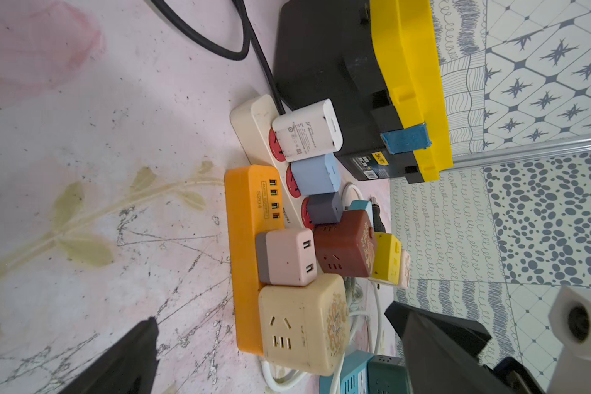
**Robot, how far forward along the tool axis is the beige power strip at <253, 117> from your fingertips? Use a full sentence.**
The approach depth from the fingertips to the beige power strip at <253, 117> is about 190 mm.

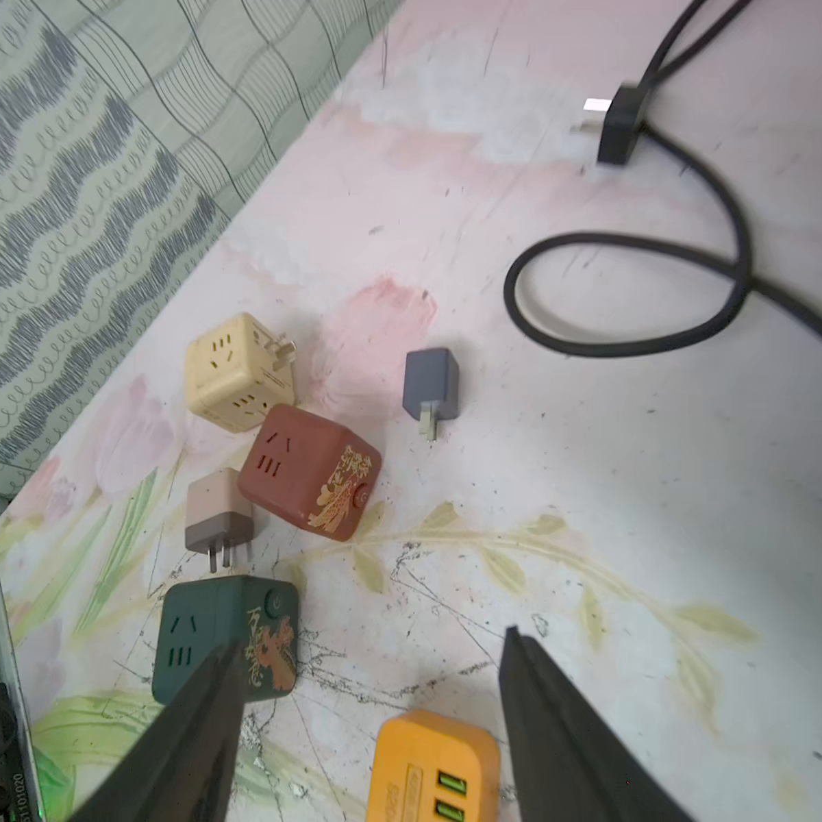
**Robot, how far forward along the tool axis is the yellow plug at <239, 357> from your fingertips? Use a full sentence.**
The approach depth from the fingertips to the yellow plug at <239, 357> is about 225 mm.

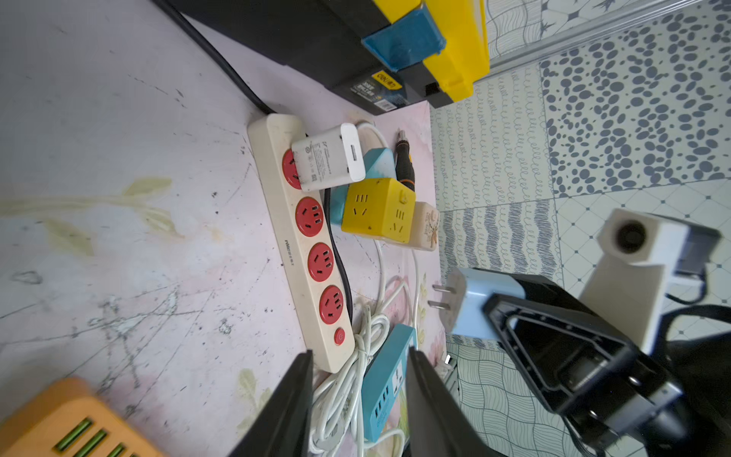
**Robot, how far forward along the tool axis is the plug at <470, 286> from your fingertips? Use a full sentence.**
The approach depth from the fingertips to the plug at <470, 286> is about 69 mm.

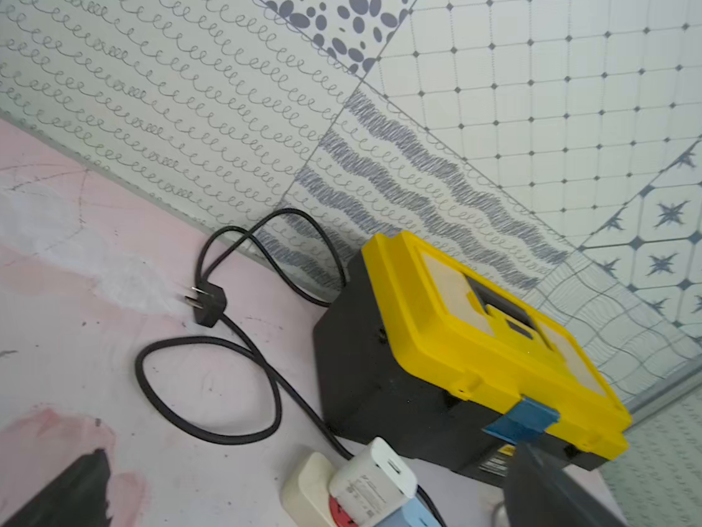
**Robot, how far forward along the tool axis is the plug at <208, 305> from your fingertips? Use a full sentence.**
The approach depth from the fingertips to the plug at <208, 305> is about 291 mm.

